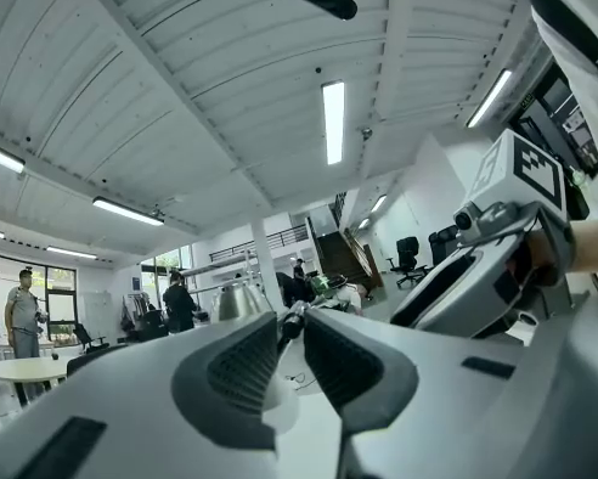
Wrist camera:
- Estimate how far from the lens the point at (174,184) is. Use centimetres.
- About 240.4 cm.
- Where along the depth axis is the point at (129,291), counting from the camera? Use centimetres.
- About 450.2 cm.
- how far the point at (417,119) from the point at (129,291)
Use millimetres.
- About 8371 mm.
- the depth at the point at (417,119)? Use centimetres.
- About 222.9 cm.
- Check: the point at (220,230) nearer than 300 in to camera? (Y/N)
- Y.
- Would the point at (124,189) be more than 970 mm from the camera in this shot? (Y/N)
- Y.
